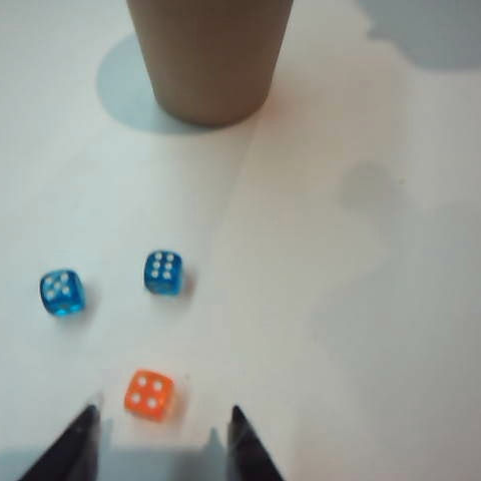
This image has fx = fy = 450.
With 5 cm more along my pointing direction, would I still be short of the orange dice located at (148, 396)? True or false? False.
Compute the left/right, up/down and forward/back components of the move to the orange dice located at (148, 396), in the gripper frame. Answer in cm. 0.8 cm to the left, 2.3 cm down and 2.8 cm forward.
